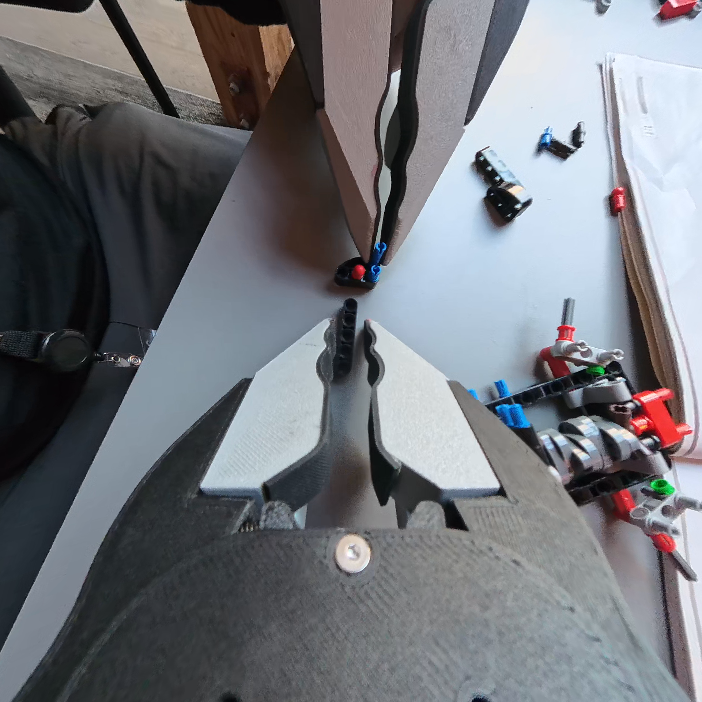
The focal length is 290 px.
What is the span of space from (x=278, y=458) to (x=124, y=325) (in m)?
0.276

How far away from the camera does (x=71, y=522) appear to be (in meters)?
0.128

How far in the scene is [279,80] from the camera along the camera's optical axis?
0.615ft

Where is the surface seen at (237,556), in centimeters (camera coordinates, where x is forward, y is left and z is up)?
(4.9, 1.9, -3.4)

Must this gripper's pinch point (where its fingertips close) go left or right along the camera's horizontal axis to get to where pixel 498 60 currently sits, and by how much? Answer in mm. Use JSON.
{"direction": "right", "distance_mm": 57}

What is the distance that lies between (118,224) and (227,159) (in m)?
0.123

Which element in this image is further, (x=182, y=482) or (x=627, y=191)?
(x=627, y=191)

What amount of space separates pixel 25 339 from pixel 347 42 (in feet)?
0.779

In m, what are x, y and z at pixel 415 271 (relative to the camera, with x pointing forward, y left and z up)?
(0.164, -0.036, 0.044)

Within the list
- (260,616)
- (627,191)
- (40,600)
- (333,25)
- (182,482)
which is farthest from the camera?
(627,191)

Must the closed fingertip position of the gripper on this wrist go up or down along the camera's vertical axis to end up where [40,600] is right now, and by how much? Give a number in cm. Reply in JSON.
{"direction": "down", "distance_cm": 11.7}

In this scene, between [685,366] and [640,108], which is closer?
[685,366]

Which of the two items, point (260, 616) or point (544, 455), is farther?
point (544, 455)

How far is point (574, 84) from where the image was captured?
0.655 ft

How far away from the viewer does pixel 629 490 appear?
5.69 inches

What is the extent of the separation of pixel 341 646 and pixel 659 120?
317mm

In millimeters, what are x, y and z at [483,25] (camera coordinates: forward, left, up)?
(107, -48, 118)

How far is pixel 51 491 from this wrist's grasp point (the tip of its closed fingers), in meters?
0.263

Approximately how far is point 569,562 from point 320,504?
0.104 meters

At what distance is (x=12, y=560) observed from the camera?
210 mm

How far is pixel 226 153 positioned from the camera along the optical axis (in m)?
0.304

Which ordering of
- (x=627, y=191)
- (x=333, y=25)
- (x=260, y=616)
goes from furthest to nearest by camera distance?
1. (x=627, y=191)
2. (x=333, y=25)
3. (x=260, y=616)

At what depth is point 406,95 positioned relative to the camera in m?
0.117

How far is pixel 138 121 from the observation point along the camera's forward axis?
11.91 inches

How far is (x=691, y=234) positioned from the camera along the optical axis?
0.168m

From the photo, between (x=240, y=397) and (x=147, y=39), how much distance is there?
5.375 ft

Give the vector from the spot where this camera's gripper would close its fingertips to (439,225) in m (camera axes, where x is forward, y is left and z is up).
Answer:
(0.019, -0.052, 0.059)
